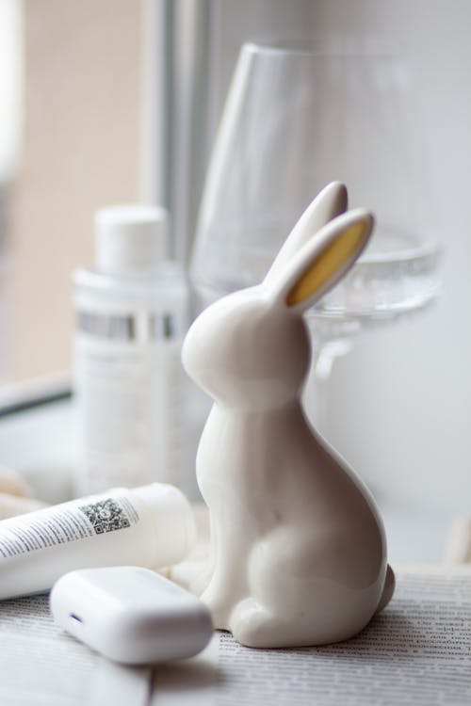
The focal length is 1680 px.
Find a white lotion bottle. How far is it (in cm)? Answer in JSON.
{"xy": [130, 355], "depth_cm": 73.7}
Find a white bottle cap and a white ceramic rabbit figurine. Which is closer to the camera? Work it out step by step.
White bottle cap: at (169, 522), depth ≈ 58.5 cm
White ceramic rabbit figurine: at (281, 457), depth ≈ 52.8 cm
Comparison: 52.8 < 58.5
Closer to the camera: white ceramic rabbit figurine
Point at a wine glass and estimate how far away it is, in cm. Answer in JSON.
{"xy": [310, 152], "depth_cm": 71.8}
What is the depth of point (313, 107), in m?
0.71
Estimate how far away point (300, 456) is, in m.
0.53
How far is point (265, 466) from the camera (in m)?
0.53
